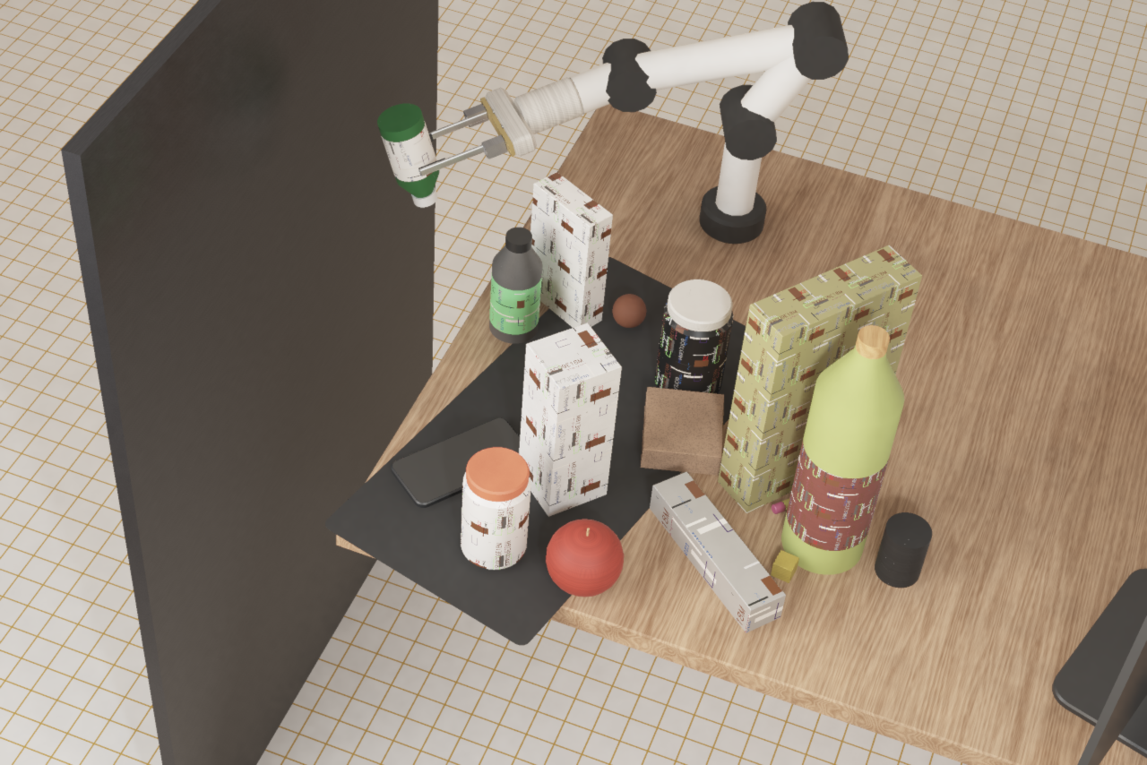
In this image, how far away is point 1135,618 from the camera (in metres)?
1.989

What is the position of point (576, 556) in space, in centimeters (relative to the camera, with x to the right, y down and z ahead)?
(0.3, 17.5, 192.4)

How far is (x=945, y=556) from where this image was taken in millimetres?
2043

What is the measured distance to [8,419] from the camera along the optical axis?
3249mm

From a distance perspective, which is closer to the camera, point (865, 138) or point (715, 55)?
point (715, 55)

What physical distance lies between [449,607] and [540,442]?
1095 millimetres

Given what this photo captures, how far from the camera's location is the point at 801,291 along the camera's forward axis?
75.49 inches

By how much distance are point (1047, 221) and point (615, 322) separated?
178.6 centimetres

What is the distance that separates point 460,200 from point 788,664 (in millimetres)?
1945

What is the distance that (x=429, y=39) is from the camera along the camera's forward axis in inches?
100.96

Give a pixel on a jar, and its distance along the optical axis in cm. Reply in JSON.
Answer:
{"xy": [495, 508], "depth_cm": 191.2}

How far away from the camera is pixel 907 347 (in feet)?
7.419

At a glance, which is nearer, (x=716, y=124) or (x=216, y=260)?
(x=216, y=260)

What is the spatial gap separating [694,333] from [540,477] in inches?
9.26

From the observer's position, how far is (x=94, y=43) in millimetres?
3984

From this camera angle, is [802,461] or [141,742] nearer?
[802,461]

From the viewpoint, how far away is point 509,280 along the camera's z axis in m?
2.151

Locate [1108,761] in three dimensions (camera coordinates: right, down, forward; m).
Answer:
(0.524, 0.372, 1.876)
